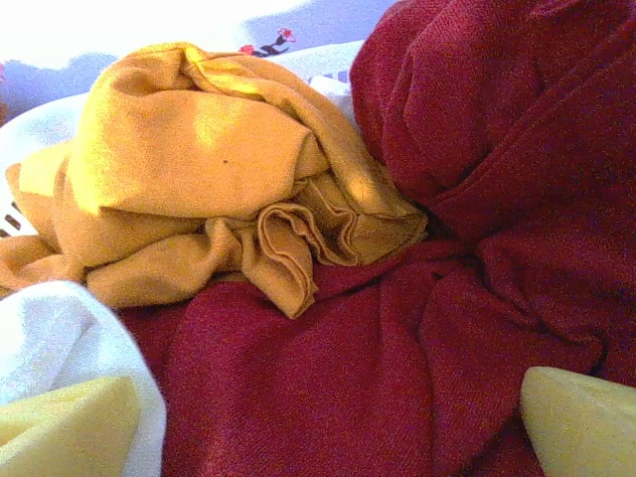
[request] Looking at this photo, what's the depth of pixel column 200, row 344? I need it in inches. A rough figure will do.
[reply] 4 inches
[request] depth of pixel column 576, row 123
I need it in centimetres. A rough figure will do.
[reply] 9 centimetres
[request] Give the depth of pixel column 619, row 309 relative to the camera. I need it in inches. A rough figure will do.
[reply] 4 inches
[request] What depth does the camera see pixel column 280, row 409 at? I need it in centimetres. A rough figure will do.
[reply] 9 centimetres
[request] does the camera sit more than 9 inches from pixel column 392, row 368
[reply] Nope
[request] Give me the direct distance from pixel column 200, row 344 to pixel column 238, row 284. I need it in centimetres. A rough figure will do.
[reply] 3 centimetres
